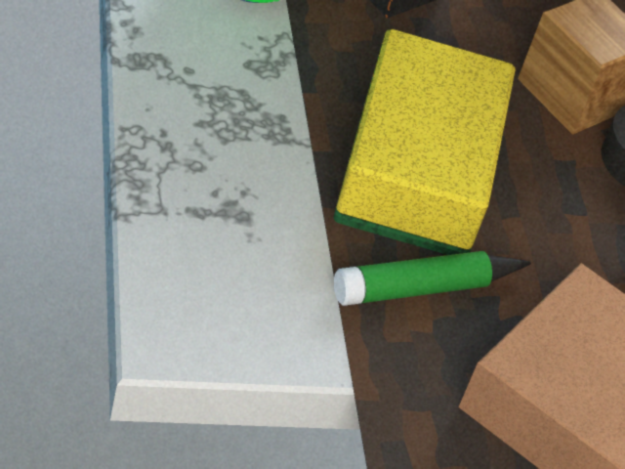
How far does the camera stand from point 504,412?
777 millimetres

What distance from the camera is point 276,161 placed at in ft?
2.858

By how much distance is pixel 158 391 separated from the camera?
0.778 m

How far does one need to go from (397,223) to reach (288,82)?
10.7 cm

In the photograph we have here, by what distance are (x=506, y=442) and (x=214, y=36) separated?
261mm

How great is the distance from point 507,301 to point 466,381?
5.3 centimetres

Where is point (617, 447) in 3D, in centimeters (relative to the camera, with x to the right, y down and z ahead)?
(12.3, 8.6, 75.5)

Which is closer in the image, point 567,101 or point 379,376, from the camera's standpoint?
point 379,376

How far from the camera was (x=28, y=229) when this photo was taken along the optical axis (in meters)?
2.034

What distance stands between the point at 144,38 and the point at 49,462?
3.297ft

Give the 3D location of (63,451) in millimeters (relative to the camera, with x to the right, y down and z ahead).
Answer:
(-246, 215, 1855)

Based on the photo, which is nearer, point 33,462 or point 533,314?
point 533,314

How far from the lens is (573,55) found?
89.8 cm

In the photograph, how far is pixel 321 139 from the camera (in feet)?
2.904

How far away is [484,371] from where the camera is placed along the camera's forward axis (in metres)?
0.772

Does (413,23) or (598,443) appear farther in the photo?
(413,23)

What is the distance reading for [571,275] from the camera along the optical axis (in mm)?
813
